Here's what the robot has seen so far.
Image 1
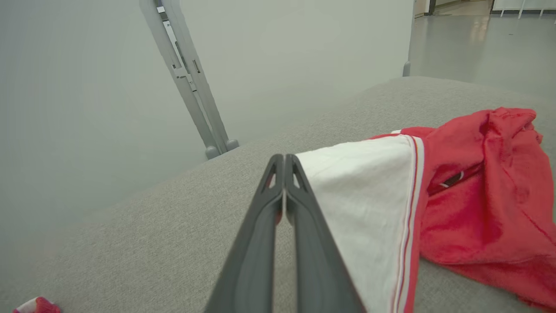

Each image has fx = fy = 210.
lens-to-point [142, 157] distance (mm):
612
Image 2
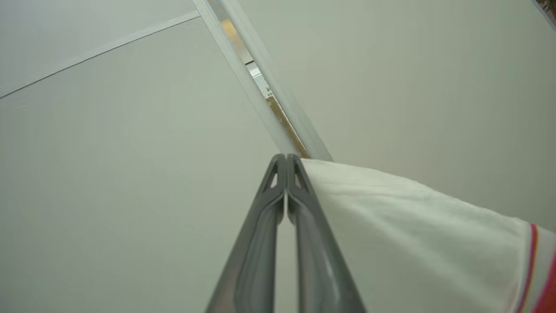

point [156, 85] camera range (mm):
460
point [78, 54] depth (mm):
439
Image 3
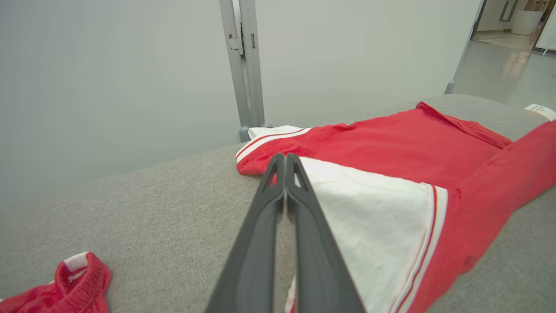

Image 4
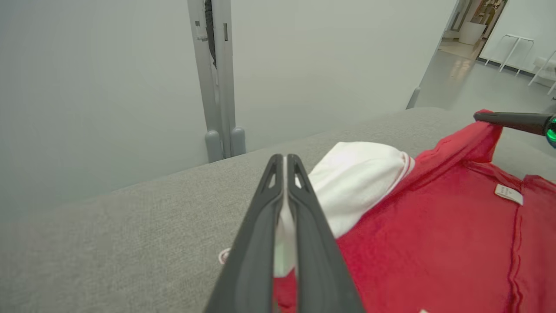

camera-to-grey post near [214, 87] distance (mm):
517
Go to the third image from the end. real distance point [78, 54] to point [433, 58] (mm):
826
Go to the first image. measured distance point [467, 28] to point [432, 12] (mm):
1315
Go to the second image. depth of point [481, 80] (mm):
525
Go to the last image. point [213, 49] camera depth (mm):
469
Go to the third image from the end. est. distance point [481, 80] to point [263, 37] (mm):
563
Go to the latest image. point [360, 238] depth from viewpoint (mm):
229
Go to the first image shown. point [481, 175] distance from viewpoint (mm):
206
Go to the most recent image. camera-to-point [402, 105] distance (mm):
974
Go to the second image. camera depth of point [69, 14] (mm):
438
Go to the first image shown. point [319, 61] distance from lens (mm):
768
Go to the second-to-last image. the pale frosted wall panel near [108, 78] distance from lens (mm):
480
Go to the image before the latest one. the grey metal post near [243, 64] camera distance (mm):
583
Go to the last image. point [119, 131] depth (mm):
467
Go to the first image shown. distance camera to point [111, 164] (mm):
578
